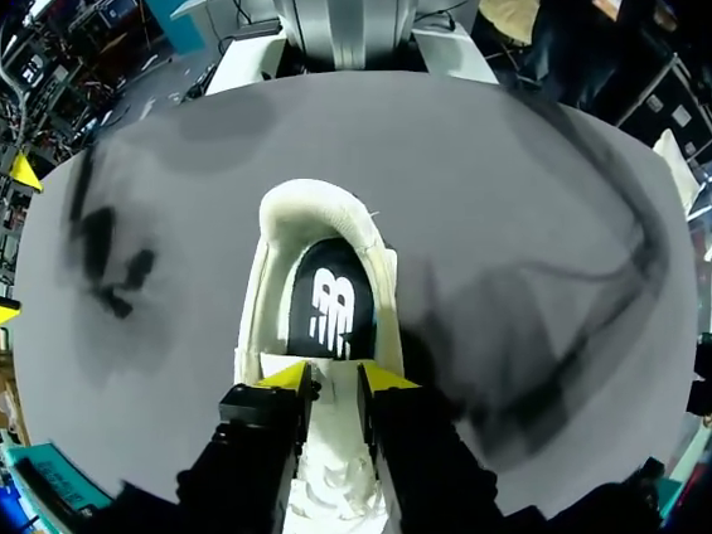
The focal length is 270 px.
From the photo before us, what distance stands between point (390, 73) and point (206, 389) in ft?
1.30

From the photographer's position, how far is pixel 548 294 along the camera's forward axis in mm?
204

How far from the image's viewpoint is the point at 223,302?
21.1 cm

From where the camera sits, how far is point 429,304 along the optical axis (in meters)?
0.21

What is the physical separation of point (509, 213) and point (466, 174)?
0.06m

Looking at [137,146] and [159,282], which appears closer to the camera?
[159,282]

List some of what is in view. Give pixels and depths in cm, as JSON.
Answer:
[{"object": "white tongue", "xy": [333, 387], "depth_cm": 12.5}]

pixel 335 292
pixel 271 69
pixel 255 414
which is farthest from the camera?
pixel 271 69

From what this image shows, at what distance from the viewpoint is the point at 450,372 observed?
0.639ft

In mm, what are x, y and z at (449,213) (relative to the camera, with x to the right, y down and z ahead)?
(82, -47, 223)

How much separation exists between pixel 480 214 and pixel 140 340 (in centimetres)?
36.1

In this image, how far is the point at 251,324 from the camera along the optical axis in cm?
13.1

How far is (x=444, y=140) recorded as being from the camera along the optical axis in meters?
0.24

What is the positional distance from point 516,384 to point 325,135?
0.975ft

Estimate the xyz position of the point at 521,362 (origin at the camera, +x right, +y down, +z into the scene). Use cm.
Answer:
(14.7, 8.4, 19.3)

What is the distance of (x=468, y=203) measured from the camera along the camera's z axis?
224mm

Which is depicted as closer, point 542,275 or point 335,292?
point 335,292

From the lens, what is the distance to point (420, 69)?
56.1cm
